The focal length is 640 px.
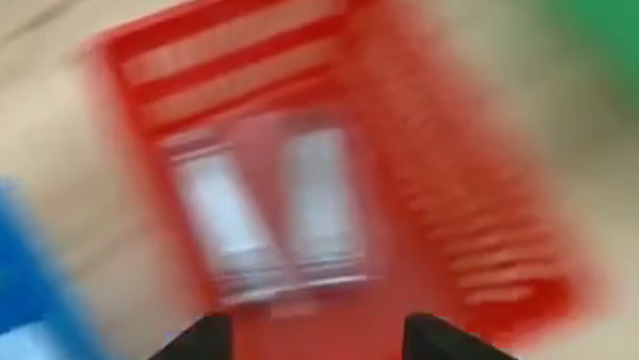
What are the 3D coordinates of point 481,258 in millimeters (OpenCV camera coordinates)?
(57, 28, 232)

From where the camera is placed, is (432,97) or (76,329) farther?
(432,97)

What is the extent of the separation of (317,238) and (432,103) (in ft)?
0.210

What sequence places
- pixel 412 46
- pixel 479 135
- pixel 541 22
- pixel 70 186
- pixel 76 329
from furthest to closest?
pixel 541 22, pixel 70 186, pixel 412 46, pixel 479 135, pixel 76 329

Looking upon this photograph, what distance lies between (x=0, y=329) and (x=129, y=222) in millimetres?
63

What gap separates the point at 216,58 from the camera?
249 millimetres

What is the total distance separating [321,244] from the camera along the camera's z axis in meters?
0.240

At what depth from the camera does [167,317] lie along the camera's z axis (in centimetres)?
23.7

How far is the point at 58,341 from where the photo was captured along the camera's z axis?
0.214 m

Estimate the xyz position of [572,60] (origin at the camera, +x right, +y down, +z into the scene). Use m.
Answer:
(0.111, -0.052, 0.299)

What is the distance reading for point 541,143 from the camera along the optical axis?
0.919 feet

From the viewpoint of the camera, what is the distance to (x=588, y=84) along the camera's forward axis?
11.59 inches

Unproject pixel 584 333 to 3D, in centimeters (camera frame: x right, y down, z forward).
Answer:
(10.0, 5.8, 24.7)

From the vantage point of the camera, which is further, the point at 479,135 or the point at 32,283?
the point at 479,135

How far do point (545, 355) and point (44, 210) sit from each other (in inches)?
8.00

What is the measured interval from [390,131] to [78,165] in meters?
0.130

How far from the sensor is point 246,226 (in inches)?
9.55

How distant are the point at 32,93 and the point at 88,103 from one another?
0.025 m

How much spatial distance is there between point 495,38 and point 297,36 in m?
0.097

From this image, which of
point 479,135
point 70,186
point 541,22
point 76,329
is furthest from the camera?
point 541,22

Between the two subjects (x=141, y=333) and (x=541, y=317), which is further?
(x=141, y=333)

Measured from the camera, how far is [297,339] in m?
0.233

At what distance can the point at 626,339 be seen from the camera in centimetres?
24.7
